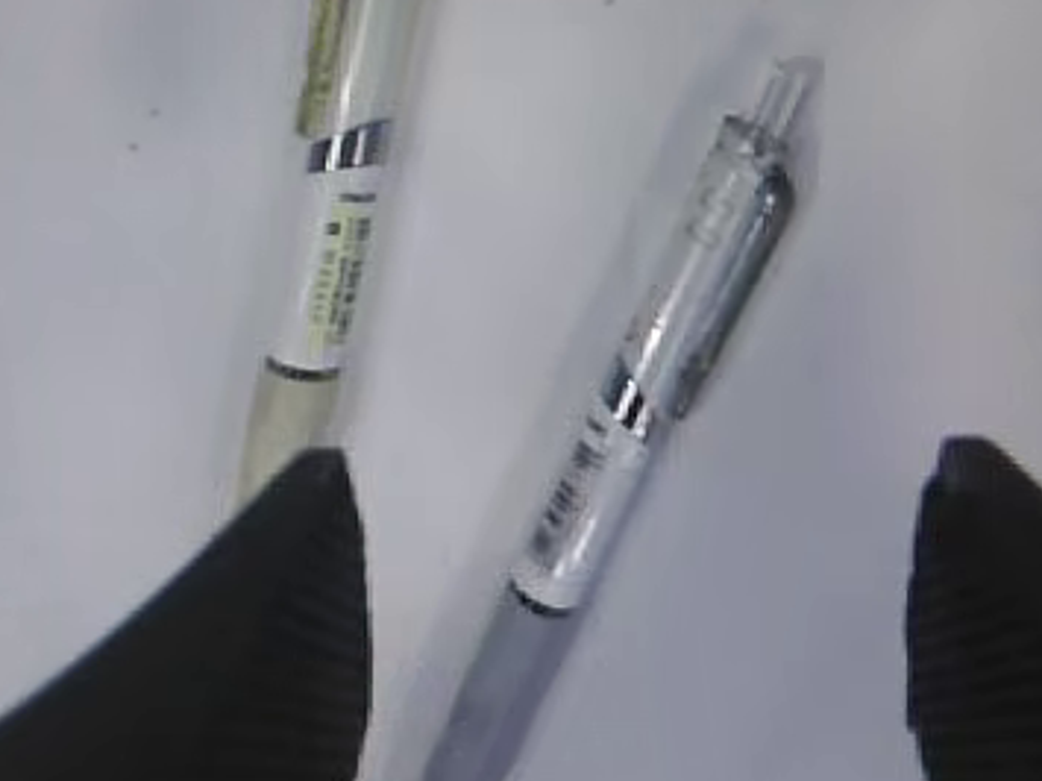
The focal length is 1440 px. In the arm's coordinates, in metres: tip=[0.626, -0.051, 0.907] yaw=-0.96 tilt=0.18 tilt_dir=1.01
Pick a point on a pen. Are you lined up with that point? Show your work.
Pen: pixel (738, 209)
Where the gripper would land: (662, 162)
Gap right in the image ≈ 0.012 m
Gap up in the image ≈ -0.005 m
Image right, in the arm's axes = (cos(yaw), sin(yaw)) = (cos(-0.96), sin(-0.96)) = (0.574, -0.819)
Image up, in the arm's axes = (-sin(yaw), cos(yaw)) = (0.819, 0.574)
Move = gap right × image right + gap up × image up = 0.012 × (0.574, -0.819) + (-0.005) × (0.819, 0.574) = (0.003, -0.013) m
Target = tip + move = (0.626, -0.051) + (0.003, -0.013) = (0.629, -0.064) m
Length of the move = √(0.003² + (-0.013)²) = 0.013 m
Lined up (within 0.02 m)? 0.013 < 0.02, so yes
